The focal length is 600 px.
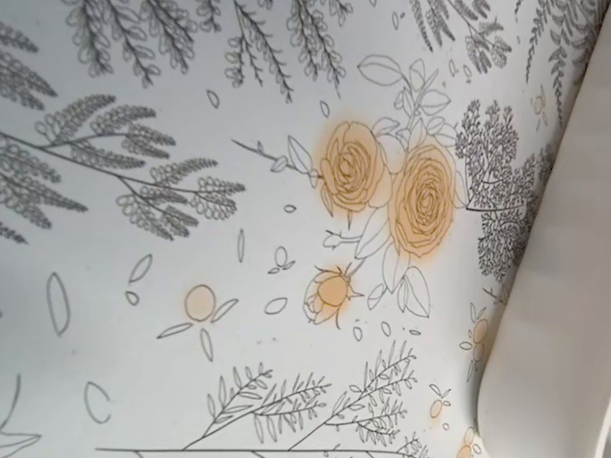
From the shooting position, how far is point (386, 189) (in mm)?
215

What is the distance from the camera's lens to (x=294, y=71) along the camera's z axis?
0.182 m

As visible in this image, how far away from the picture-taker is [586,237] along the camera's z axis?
0.250 meters

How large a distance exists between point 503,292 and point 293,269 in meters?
0.136

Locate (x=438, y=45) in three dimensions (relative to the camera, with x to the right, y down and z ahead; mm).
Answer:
(49, -60, 223)

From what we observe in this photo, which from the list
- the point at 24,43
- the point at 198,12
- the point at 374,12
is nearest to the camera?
the point at 24,43

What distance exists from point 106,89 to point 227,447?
95 millimetres

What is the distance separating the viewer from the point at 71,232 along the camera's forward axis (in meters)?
0.147

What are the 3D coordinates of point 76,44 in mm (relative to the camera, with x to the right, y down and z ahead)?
(-45, -34, 144)

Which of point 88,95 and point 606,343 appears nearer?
point 88,95

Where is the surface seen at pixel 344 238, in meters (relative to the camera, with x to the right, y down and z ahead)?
(0.014, 0.004, 0.203)

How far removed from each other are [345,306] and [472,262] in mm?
79

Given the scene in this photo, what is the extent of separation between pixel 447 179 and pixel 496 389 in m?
0.094

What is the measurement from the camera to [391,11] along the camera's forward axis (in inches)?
8.08

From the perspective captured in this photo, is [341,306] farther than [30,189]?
Yes

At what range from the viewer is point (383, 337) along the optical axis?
0.737 feet

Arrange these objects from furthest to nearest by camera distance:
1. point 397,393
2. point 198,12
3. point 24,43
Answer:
point 397,393, point 198,12, point 24,43

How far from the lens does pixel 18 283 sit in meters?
0.141

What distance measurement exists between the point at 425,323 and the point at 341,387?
0.050 m

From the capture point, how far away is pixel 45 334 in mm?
145

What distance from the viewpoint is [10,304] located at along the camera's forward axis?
140 mm

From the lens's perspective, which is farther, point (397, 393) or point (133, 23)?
point (397, 393)

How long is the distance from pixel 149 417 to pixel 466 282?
0.148 metres
